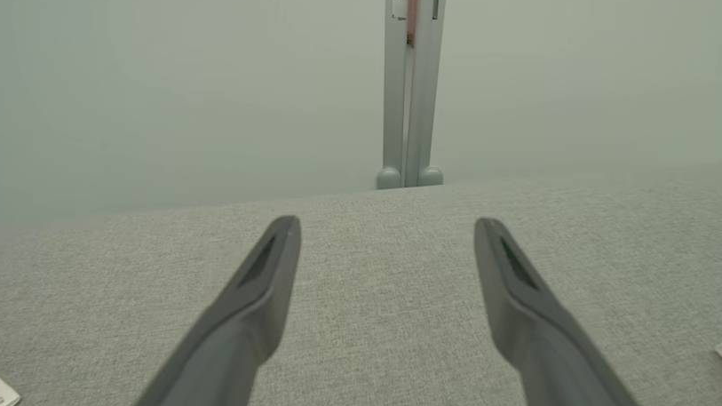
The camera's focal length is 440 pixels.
Which is more close to camera, the spot at (174,68) or the spot at (236,364)? Return JSON.
=> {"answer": "spot at (236,364)"}
What distance separates the grey post at (414,43) from the camera? Measure in mm. Roughly is fine. Return JSON.
=> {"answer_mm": 599}
What's the distance from my viewpoint to the spot at (99,182)? Measure in mm. Roughly is fine. Return JSON.
=> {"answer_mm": 626}
Who's closer to the camera, the spot at (494,260) or the spot at (176,66)? Return JSON.
=> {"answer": "spot at (494,260)"}
Depth to the spot at (687,263), please. Measure in mm. Roughly is fine. Return JSON.
=> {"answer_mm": 279}
